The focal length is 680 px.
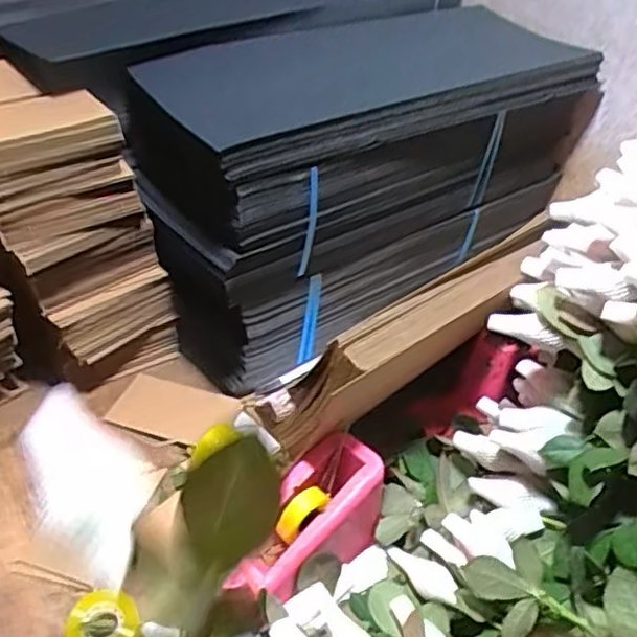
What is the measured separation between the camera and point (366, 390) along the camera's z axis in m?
0.599

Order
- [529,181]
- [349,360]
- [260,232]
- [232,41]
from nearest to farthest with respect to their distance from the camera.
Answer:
[349,360]
[260,232]
[232,41]
[529,181]

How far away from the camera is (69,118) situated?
599mm

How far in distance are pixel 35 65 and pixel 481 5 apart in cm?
59.7

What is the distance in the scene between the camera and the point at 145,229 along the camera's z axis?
72.6 cm

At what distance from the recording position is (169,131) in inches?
27.74

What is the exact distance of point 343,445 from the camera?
0.619 metres

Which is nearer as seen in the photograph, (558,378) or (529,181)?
(558,378)

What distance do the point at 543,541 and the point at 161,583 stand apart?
0.462 metres

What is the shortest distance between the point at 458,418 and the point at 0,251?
49.9 centimetres

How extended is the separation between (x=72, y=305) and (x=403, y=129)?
0.383m

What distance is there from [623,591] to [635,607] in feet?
0.042

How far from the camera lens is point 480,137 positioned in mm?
776

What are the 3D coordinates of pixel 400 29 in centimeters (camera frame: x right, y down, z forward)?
(10.6, -37.5, 88.8)

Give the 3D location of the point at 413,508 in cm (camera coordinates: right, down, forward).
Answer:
(9.1, 18.3, 64.8)

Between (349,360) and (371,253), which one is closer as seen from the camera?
(349,360)

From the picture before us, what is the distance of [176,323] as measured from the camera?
799 millimetres

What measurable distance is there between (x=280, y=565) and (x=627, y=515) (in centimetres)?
29.4

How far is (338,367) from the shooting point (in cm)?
58.8

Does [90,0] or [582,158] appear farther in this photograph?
[582,158]

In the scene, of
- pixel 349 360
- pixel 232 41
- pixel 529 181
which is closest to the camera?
pixel 349 360

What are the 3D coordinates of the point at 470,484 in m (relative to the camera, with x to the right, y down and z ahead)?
(0.148, 0.162, 0.657)

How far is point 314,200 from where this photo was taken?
0.671 metres
